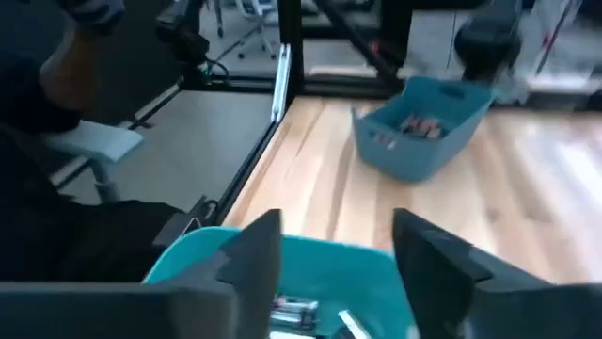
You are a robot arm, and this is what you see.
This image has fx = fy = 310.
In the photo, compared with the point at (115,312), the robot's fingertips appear higher.
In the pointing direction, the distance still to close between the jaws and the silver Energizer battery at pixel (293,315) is 11.3 centimetres.
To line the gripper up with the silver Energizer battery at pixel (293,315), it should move 2.1 centimetres to the left and 16.2 centimetres down.
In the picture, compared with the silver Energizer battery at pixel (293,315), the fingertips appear higher.
